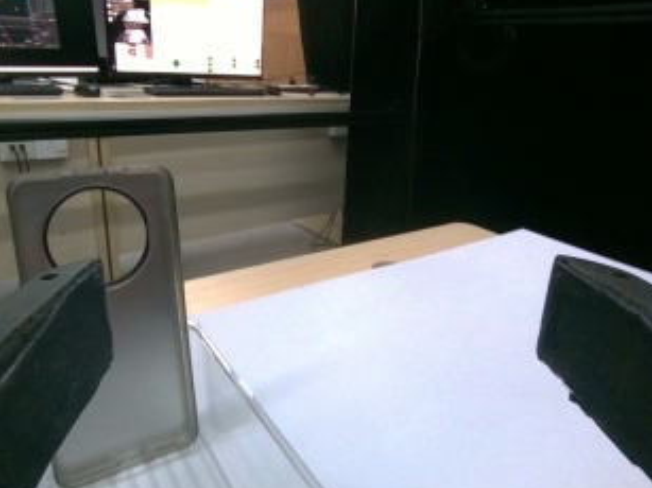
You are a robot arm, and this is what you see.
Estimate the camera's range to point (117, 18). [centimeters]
151.0cm, roughly.
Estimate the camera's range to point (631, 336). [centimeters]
7.7cm, roughly.
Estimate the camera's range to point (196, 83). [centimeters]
179.0cm, roughly.
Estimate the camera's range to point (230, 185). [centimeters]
168.1cm, roughly.
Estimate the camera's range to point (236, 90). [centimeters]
175.3cm, roughly.
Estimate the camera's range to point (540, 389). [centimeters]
36.1cm, roughly.
